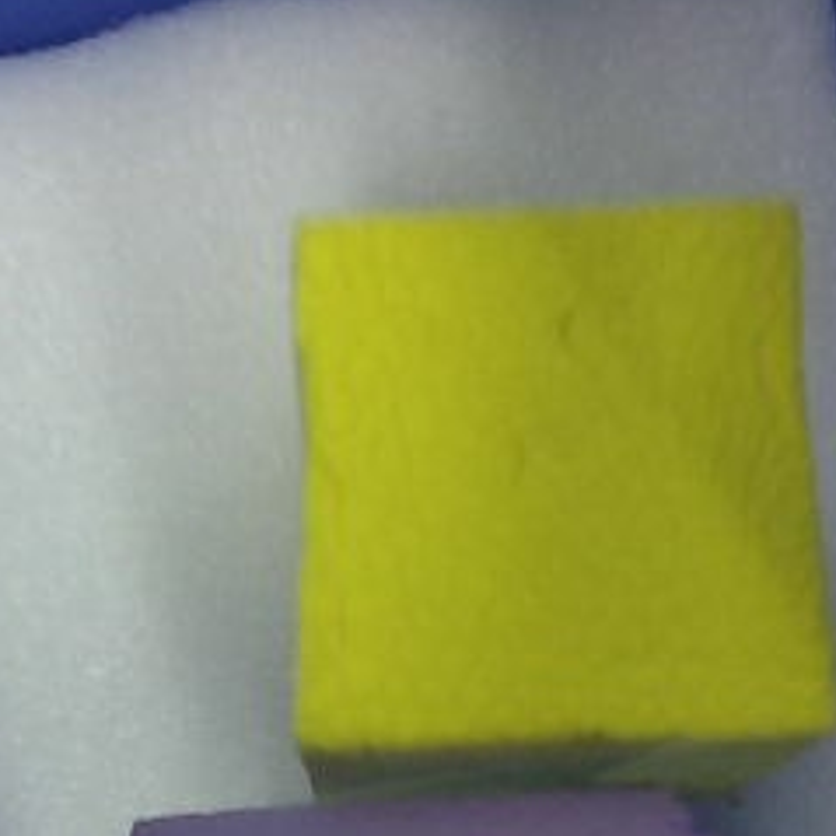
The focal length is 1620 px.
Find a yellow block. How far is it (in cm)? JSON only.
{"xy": [561, 564], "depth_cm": 18.8}
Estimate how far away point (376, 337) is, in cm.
18.9
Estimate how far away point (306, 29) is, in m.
0.242
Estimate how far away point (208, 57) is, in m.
0.243
